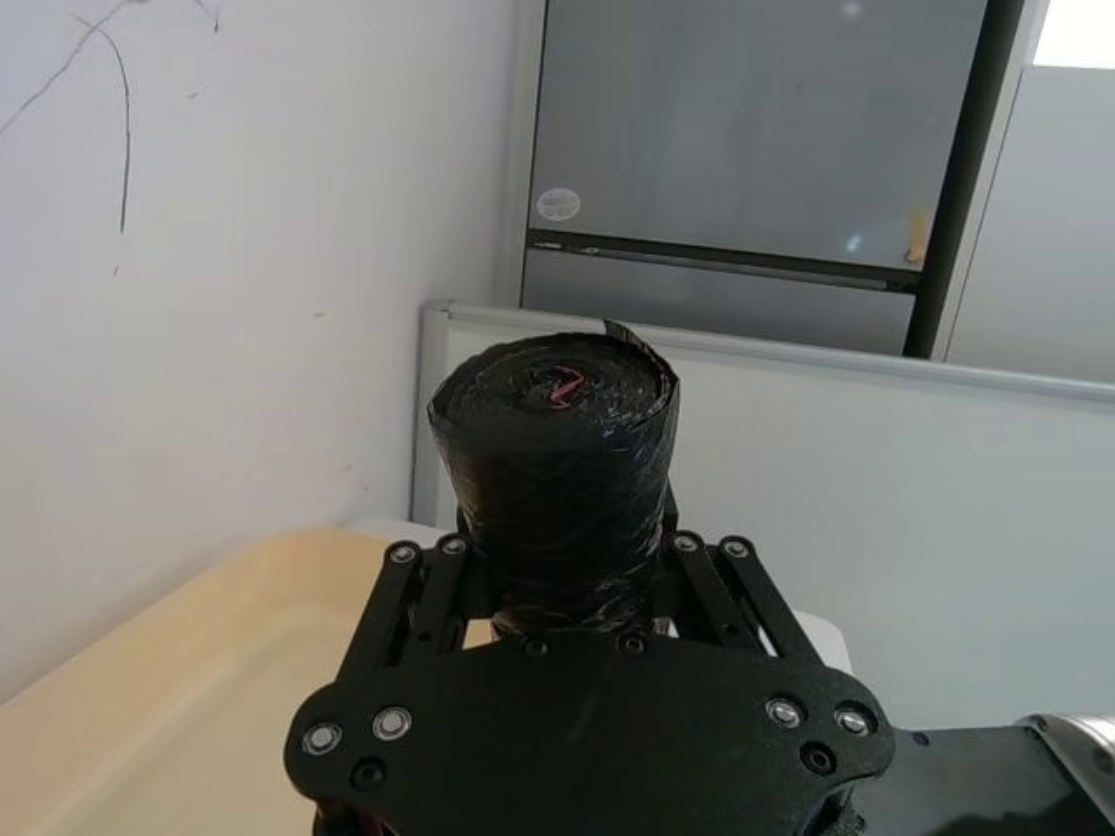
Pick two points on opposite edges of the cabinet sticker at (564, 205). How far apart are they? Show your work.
Actual size ≈ 7.7 cm
Edge pixels: (535, 205), (581, 205)
Size in the image = 581 - 535 = 46 px
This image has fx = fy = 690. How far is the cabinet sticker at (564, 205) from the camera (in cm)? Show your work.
Depth = focal length × actual size / size in the image = 690 × 7.7 / 46 = 115.5 cm
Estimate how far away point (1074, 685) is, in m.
0.839
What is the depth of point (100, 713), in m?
0.395
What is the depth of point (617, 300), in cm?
119.1
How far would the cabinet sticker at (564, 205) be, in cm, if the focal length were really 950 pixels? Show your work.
Depth = focal length × actual size / size in the image = 950 × 7.7 / 46 = 159.0 cm
